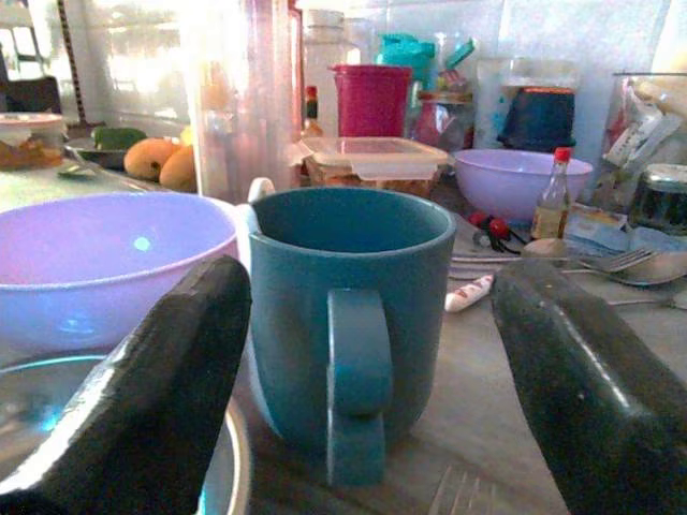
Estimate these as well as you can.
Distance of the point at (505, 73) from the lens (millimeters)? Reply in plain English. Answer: It's roughly 579 millimeters from the lens.
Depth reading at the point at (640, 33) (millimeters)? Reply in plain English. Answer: It's 522 millimeters away.
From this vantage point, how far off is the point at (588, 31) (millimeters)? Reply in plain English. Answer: 554 millimeters.
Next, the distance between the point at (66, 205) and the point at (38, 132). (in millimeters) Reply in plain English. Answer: Estimated: 483 millimeters.
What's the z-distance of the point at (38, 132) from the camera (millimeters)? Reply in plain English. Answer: 636 millimeters or so.
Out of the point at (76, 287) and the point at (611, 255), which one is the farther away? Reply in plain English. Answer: The point at (611, 255) lies farther out.
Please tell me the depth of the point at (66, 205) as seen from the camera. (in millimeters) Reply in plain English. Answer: The point at (66, 205) sits about 269 millimeters away.
